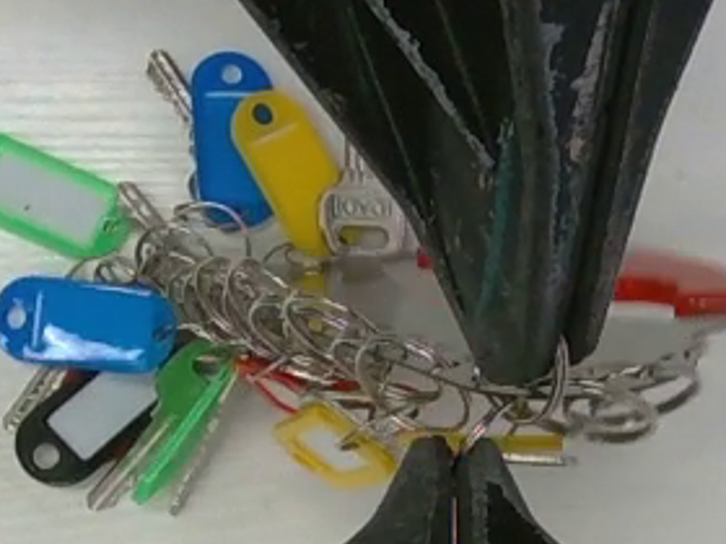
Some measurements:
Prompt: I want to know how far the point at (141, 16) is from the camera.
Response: about 28.3 centimetres

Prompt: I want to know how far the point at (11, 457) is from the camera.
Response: about 26.3 centimetres

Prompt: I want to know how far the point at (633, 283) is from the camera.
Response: about 29.3 centimetres

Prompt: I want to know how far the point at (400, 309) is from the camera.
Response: about 28.2 centimetres

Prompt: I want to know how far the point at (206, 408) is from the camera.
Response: about 26.4 centimetres

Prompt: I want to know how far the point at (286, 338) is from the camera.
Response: about 23.8 centimetres

